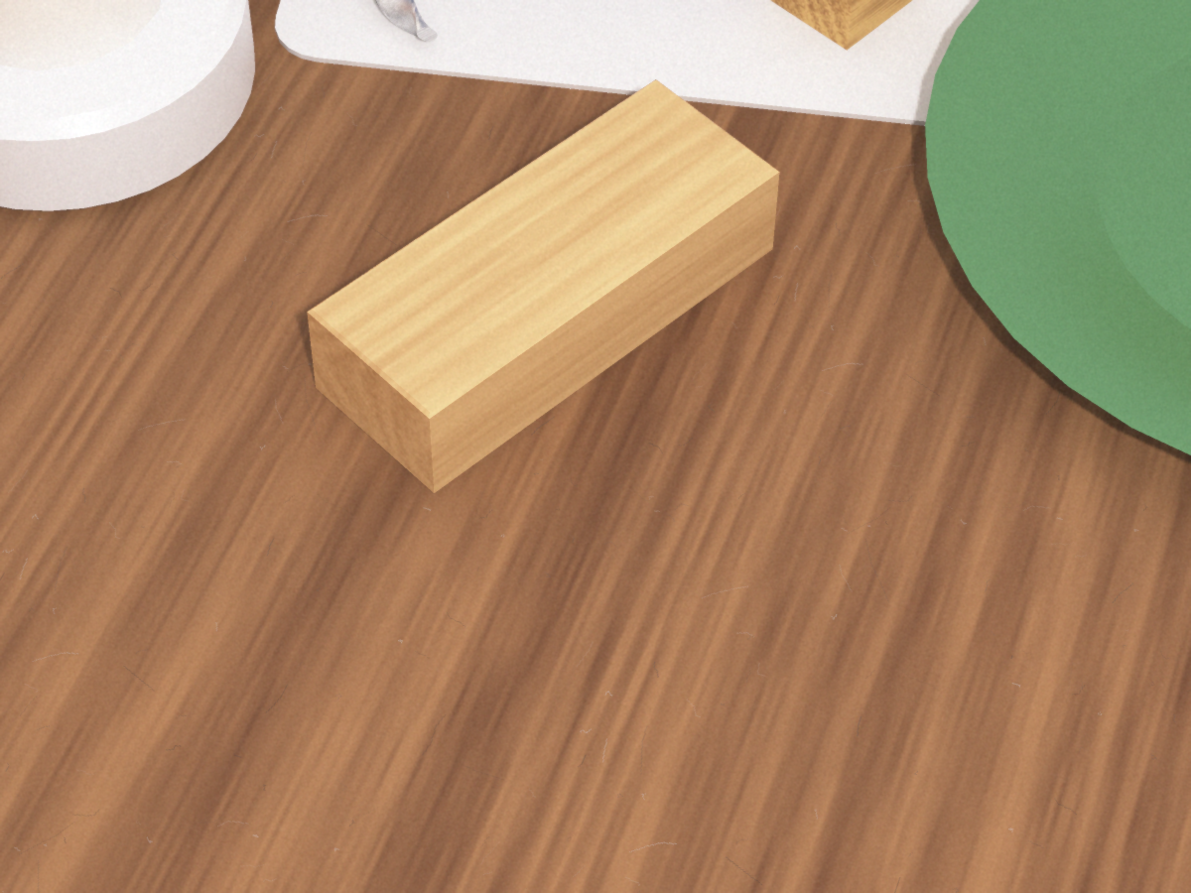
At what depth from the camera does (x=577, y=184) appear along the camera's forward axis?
0.714 metres

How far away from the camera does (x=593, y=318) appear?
0.695 metres

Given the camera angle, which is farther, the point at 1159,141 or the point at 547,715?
the point at 1159,141

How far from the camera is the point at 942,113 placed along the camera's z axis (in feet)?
2.456

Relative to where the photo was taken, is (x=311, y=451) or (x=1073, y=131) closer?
(x=311, y=451)

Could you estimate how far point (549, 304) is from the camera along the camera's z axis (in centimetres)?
68.9

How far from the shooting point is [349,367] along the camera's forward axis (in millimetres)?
687

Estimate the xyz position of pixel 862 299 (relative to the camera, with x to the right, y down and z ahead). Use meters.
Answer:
(0.071, -0.039, 0.733)

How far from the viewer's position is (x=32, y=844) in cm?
63.0

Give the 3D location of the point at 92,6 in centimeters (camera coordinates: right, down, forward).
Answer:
(-13.2, -11.6, 72.3)

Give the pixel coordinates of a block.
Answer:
[542,283]

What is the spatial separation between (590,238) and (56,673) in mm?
172

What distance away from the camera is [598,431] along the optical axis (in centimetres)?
70.5

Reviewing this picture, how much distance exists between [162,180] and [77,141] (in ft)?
0.103

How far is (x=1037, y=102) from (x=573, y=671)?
0.723 ft

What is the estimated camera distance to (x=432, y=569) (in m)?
0.678

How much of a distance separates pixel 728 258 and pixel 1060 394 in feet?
0.307

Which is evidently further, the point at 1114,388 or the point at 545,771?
the point at 1114,388
